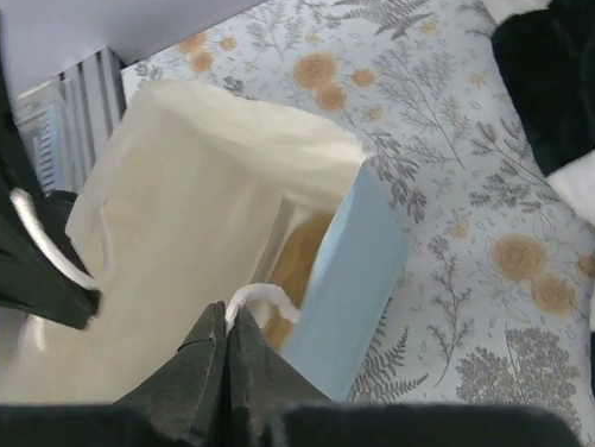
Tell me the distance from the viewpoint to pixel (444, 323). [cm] Close to 46.0 centimeters.
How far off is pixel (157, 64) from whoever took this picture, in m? Approximately 0.636 meters.
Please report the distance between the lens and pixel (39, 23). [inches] Its depth is about 23.7 inches.
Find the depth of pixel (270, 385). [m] Somewhere near 0.084 meters.
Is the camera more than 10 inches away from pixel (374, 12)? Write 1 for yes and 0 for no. 1
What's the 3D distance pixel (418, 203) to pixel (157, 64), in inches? I get 14.4 inches.
